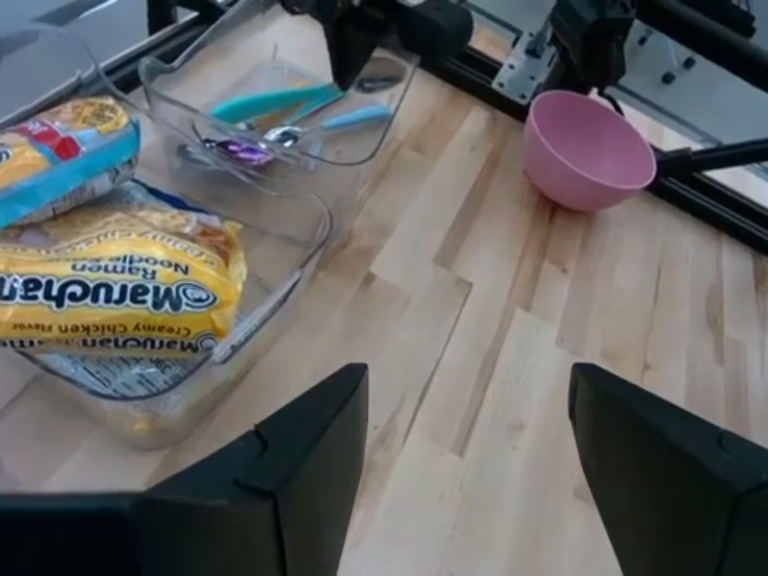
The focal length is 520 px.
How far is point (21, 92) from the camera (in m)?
0.385
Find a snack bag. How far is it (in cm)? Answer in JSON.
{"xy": [32, 170], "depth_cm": 27.5}
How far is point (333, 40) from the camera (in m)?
0.444
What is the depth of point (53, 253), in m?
0.265
